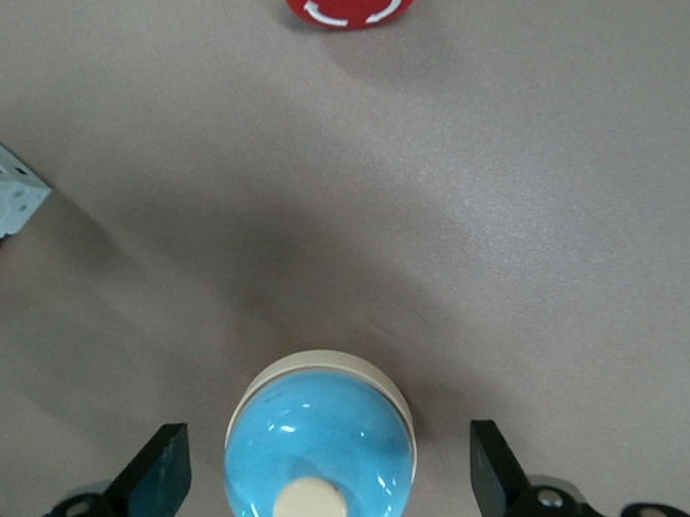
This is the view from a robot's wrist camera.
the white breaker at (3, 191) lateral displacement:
Left 9.4cm.
